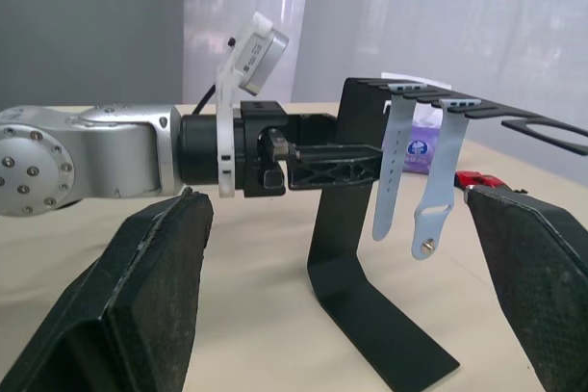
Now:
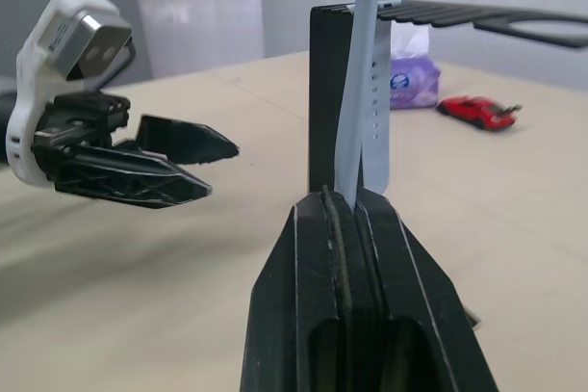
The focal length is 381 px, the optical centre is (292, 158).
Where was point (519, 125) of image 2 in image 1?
hidden
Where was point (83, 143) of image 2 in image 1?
moved
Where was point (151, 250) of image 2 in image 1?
hidden
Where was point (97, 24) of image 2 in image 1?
moved
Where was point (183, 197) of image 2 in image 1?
moved
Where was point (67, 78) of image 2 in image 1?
moved
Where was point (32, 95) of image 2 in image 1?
moved
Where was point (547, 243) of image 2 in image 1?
hidden
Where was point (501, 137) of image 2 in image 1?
hidden
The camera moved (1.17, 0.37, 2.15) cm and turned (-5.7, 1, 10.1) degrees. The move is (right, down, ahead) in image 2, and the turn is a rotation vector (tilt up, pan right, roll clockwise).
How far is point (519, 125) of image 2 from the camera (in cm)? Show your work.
In image 1: hidden, so can't triangulate
Depth ~ 47.4 cm
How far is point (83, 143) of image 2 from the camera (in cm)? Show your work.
In image 1: it moved, so can't triangulate
Depth ~ 22.7 cm
